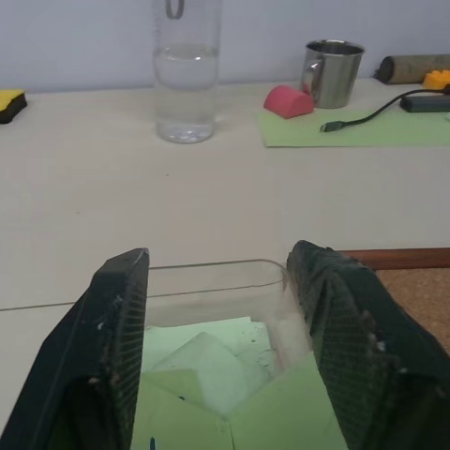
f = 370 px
**The red pushpin width?**
1.5in, roughly.

**what length is the red pushpin**
About 2.3in.

**For this image, determine the depth of the red pushpin.**
It's 18.4in away.

